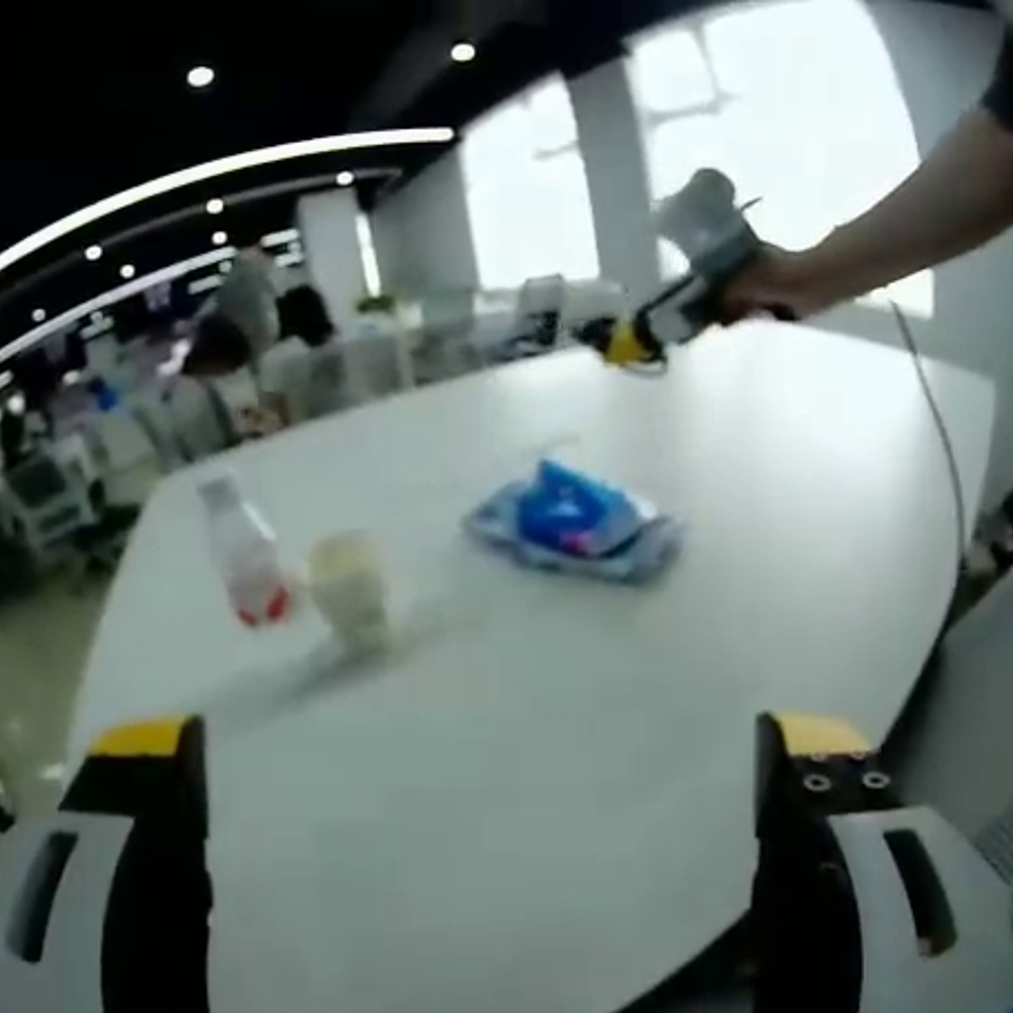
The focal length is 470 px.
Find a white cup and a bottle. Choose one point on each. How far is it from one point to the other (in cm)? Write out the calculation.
White cup: at (348, 584), depth ≈ 32.5 cm
Bottle: at (243, 544), depth ≈ 29.4 cm
Difference across the image ≈ 7.3 cm
Depth difference = 32.5 - 29.4 = 3.1 cm
Distance = √(difference across the image² + depth difference²) = √(7.3² + 3.1²) = 7.9 cm
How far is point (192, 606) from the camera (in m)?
0.46
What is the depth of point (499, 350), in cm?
286.6
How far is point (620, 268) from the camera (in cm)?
282.7
